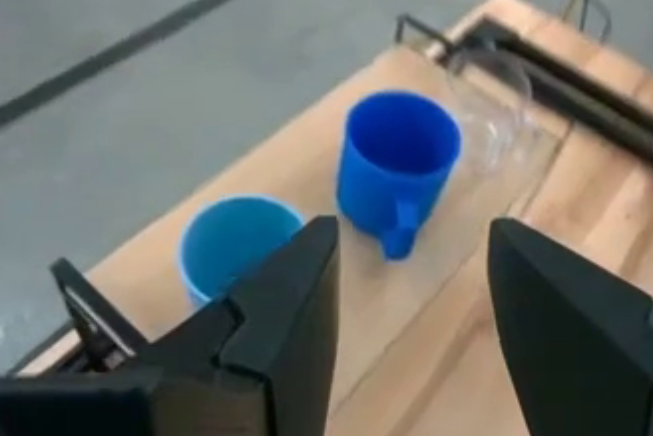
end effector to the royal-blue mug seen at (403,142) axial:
15 in
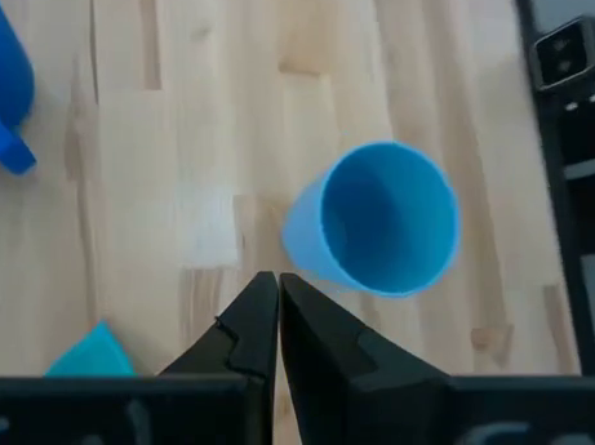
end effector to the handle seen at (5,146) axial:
4 in
